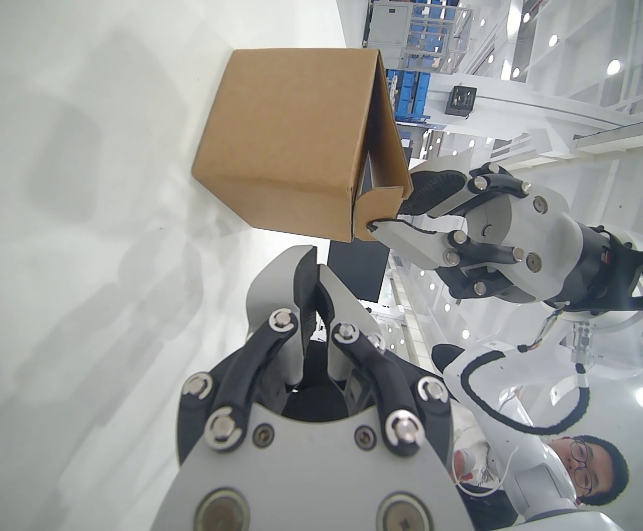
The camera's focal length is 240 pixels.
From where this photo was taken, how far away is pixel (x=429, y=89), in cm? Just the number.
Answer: 609.6
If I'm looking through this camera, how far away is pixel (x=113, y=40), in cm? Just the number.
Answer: 7.0
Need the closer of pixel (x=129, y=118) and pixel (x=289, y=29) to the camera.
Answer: pixel (x=129, y=118)
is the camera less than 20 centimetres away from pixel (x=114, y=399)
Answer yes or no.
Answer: yes
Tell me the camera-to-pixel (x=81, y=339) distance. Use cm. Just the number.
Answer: 7.9
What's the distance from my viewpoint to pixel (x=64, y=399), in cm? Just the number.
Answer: 7.5
